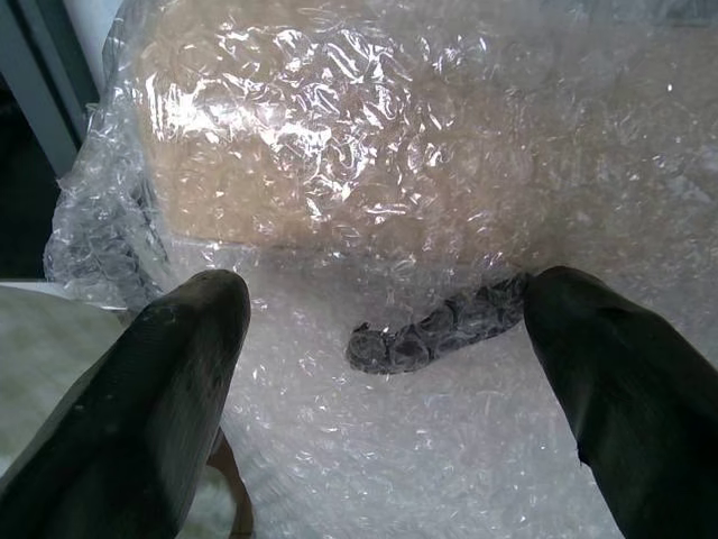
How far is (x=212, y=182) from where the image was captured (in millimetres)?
104

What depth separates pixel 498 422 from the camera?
0.138 meters

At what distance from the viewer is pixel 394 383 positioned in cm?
13.0

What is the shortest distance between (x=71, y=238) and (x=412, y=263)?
0.321 feet

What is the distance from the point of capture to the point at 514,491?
0.511 feet

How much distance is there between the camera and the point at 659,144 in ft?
0.295

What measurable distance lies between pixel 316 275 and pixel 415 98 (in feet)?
0.154

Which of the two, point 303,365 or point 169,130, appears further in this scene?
point 303,365

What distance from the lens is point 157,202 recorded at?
113 millimetres

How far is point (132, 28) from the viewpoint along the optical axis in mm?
99

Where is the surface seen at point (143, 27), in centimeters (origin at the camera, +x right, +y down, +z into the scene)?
(-4.7, -5.2, 9.7)

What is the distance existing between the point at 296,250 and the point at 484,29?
0.198 feet

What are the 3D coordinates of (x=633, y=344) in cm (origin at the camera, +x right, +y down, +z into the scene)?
(4.0, 1.1, 6.7)

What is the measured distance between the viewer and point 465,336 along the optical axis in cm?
10.8

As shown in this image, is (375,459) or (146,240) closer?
(146,240)

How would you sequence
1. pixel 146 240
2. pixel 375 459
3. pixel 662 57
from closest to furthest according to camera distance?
pixel 662 57 → pixel 146 240 → pixel 375 459

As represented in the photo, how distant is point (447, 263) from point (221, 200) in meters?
0.054

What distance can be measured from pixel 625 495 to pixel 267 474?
0.134m

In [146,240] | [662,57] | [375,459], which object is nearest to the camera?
[662,57]

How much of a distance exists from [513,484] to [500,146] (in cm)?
11.8

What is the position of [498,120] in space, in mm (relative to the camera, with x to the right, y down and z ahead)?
(26, -29, 88)

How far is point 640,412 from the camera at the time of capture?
2.50 inches

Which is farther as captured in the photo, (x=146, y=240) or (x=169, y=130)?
(x=146, y=240)
